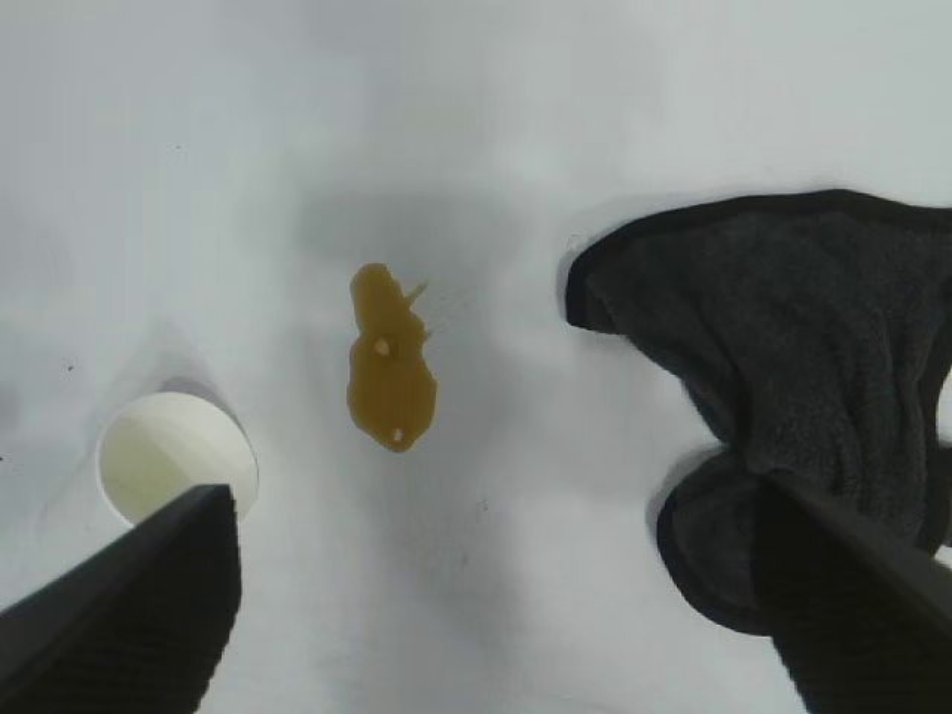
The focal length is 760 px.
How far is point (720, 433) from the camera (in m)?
0.269
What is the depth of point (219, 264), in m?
0.356
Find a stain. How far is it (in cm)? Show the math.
Pixel: (391, 393)
Edge pixels: (392, 278), (392, 449)
Size in the image = 449 - 278 = 171 px
Actual size: about 7.2 cm
Depth = focal length * actual size / size in the image = 760 * 7.2 / 171 = 32.0 cm
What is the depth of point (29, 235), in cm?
39.1
